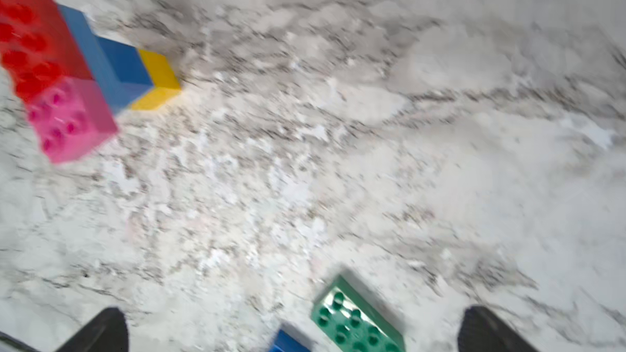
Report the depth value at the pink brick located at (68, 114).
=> About 17.7 cm
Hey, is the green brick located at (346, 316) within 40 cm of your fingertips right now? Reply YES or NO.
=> YES
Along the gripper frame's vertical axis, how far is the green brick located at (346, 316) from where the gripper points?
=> 13.1 cm down
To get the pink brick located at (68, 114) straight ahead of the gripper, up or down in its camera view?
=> Up
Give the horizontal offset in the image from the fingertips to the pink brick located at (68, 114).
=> 11.0 cm to the left
